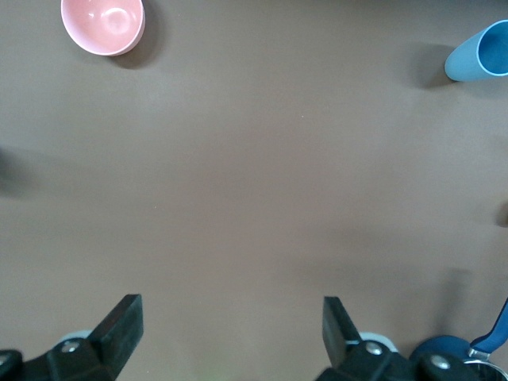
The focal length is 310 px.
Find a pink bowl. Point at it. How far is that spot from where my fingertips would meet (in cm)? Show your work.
Where the fingertips would meet: at (235, 303), depth ≈ 16.4 cm
Pink bowl: at (105, 27), depth ≈ 54.5 cm
Forward = object depth - fingertip depth = 54.5 - 16.4 = 38.1 cm
Right of the fingertips ≈ -25.9 cm
Down from the fingertips ≈ -35.4 cm
Distance = √(forward² + right² + down²) = √(38.1² + (-25.9)² + (-35.4)²) = 58.1 cm
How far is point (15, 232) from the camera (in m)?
0.630
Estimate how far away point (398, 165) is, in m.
0.587
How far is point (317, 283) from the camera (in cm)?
63.5
